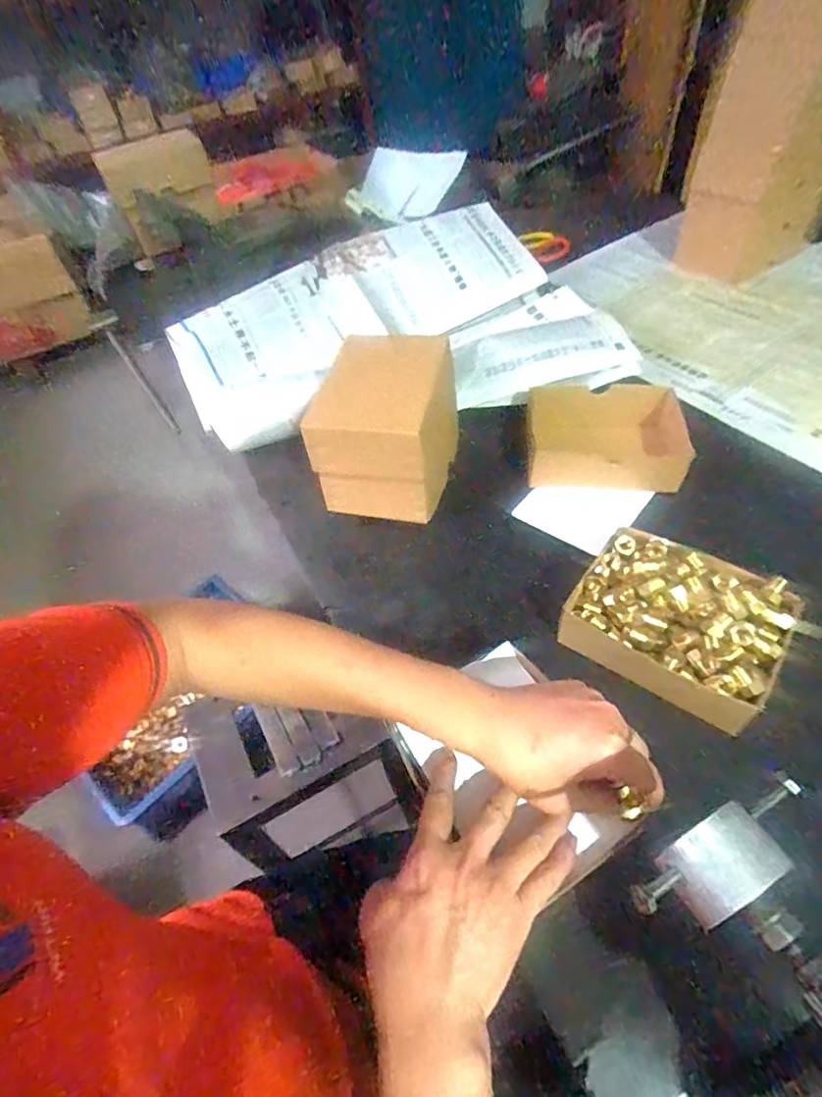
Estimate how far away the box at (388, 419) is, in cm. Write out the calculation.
Edges: (382, 336), (382, 519)
True span ≈ 19.8 cm
Span in the image = 519 - 336 = 183 px
Focal length ≈ 550 px
Depth = focal length · true span / span in the image = 550 · 19.8 / 183 = 59.5 cm
